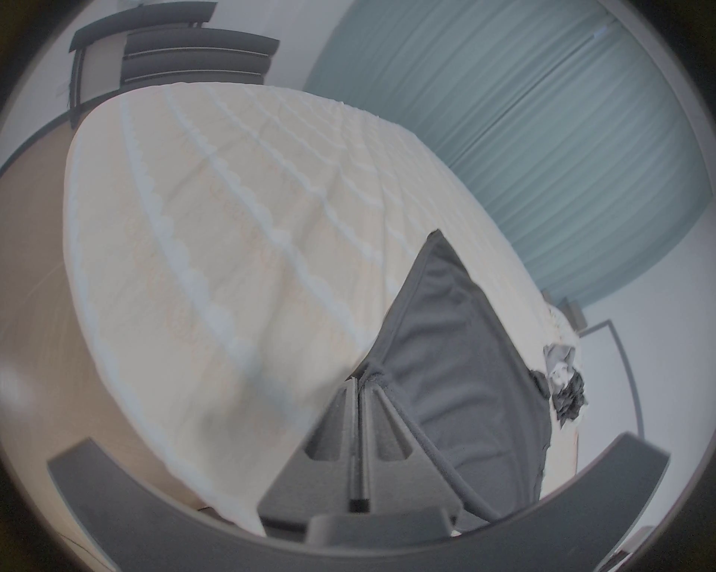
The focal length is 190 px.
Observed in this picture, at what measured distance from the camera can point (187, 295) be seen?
97 millimetres

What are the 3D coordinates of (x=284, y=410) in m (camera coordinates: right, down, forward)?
(-0.043, 0.076, 0.101)

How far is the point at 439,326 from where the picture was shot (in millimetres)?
201

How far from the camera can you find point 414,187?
40.6cm

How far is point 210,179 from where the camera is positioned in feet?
0.45

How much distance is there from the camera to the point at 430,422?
5.21 inches

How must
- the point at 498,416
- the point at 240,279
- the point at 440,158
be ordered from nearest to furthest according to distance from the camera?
the point at 240,279
the point at 498,416
the point at 440,158

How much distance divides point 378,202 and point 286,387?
0.25m

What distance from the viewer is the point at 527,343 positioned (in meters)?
0.41

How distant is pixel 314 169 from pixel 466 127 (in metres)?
1.53

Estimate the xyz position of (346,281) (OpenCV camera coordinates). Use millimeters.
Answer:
(-9, -5, 175)

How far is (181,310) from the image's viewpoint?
9.2 centimetres

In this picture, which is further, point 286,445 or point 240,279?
point 240,279

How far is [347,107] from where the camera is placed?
519mm

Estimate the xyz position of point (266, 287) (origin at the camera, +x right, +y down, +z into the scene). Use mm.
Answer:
(-64, 1, 130)

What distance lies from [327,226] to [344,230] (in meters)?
0.02

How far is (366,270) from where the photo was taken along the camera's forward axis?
0.632 ft

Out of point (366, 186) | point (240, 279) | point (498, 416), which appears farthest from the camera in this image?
point (366, 186)

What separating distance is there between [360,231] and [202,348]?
18.5 cm

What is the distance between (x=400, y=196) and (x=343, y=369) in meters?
0.31

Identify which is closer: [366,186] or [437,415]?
[437,415]

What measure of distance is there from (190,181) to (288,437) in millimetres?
214

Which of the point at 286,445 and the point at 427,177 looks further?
the point at 427,177
